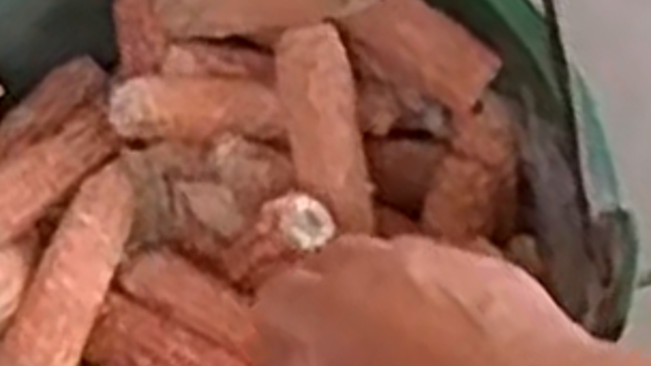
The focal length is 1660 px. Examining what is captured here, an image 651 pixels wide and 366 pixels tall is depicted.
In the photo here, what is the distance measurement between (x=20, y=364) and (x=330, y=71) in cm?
18.1

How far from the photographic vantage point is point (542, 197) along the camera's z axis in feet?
2.37

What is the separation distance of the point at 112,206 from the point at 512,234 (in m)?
0.18

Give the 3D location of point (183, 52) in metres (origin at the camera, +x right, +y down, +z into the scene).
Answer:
(-0.062, -0.057, 0.726)

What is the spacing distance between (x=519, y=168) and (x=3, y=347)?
24.6cm

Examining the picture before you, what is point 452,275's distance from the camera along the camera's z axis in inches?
20.95

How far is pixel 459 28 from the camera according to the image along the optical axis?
71.2cm

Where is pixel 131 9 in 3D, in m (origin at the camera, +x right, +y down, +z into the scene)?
(-0.088, -0.079, 0.750)

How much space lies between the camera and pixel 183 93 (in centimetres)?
70.5

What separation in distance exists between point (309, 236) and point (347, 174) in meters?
0.05

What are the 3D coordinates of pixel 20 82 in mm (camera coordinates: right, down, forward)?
(-138, -46, 750)

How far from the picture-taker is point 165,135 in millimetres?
703

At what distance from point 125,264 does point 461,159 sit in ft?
0.50

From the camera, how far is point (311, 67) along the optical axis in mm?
694

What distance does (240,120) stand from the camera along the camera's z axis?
711mm

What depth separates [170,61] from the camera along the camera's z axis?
73.0cm

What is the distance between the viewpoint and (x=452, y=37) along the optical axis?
0.71 metres
